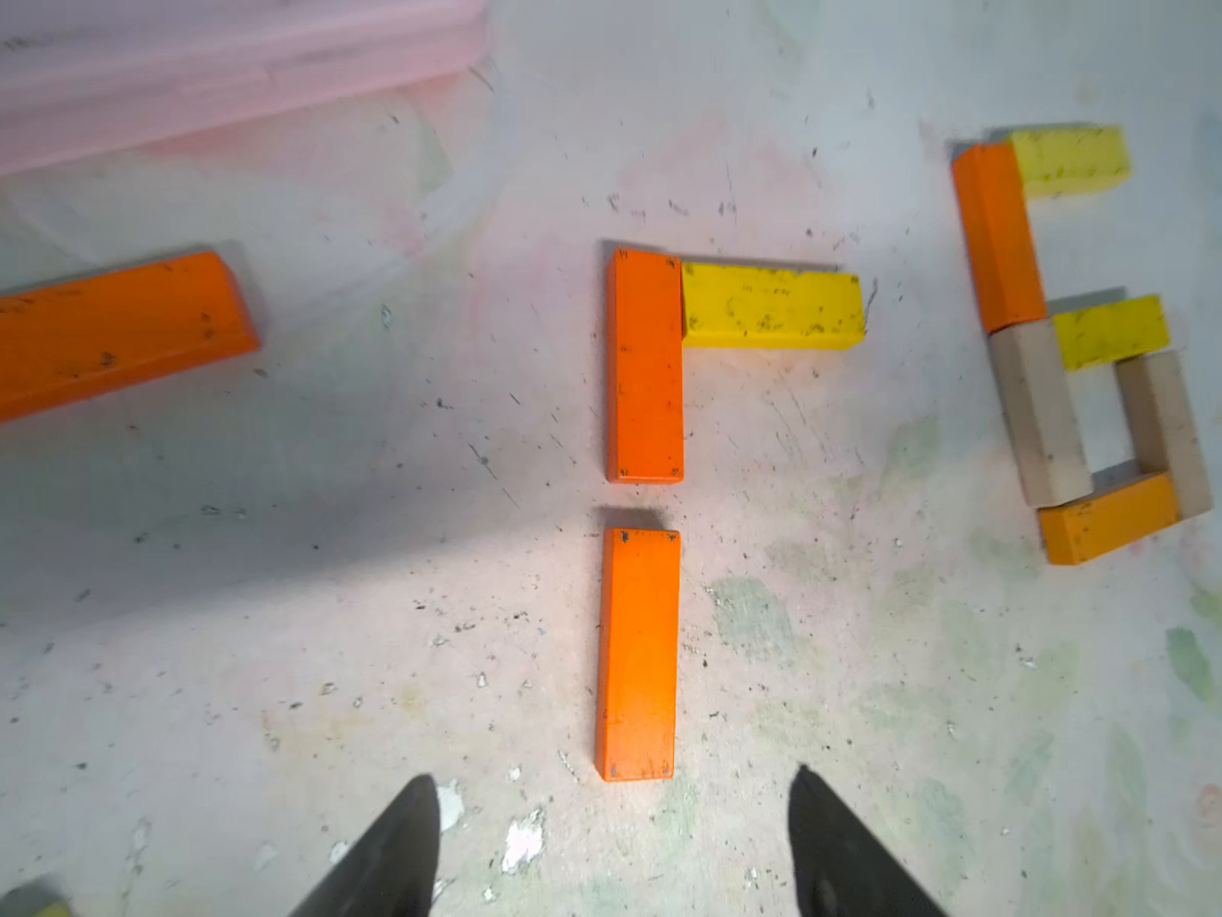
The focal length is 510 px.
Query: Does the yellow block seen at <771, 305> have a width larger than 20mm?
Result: yes
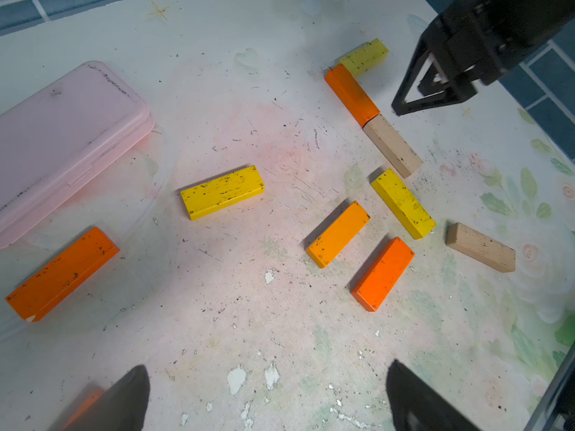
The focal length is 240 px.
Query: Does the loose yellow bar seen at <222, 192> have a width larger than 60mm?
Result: no
